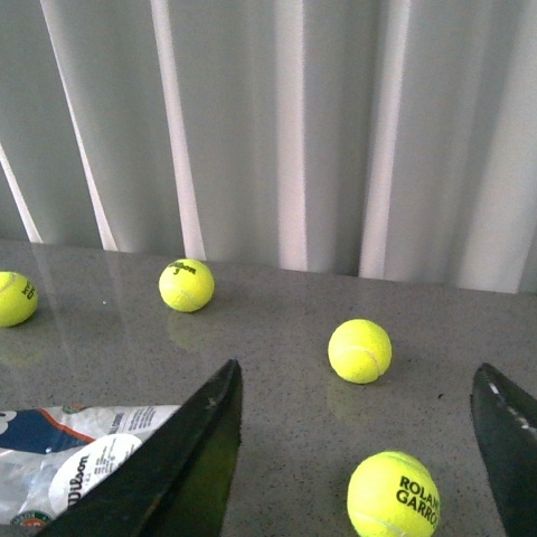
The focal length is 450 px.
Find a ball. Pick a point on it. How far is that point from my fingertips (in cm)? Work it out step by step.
Where the fingertips would meet: pixel (348, 374), depth ≈ 10.0 cm
Ball: pixel (394, 498), depth ≈ 30.0 cm
Ahead = object depth - fingertip depth = 30.0 - 10.0 = 20.0 cm
Right of the fingertips ≈ 4.7 cm
Down from the fingertips ≈ 13.0 cm
Distance = sqrt(ahead^2 + right^2 + down^2) = sqrt(20.0^2 + 4.7^2 + 13.0^2) = 24.3 cm
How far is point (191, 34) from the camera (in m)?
0.537
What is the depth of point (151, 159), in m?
0.675
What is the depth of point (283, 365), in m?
0.512
